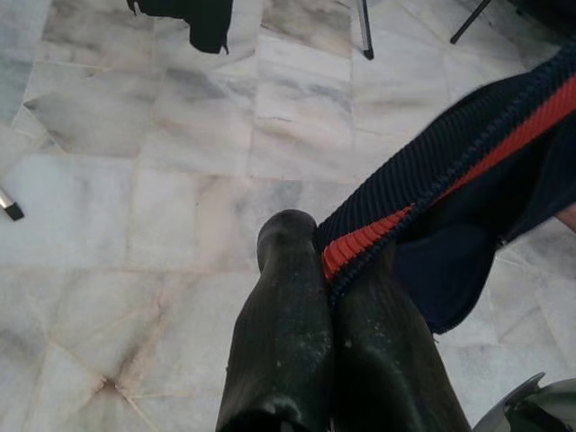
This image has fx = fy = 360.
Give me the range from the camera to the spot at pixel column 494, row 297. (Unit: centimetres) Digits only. 81.2
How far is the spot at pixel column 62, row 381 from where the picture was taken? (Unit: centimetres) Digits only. 62.3
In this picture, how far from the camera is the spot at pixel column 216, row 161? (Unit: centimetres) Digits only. 86.8
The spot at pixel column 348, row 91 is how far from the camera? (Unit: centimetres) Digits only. 104.8
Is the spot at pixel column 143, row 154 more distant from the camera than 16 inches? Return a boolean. true
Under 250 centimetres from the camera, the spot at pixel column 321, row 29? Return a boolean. true
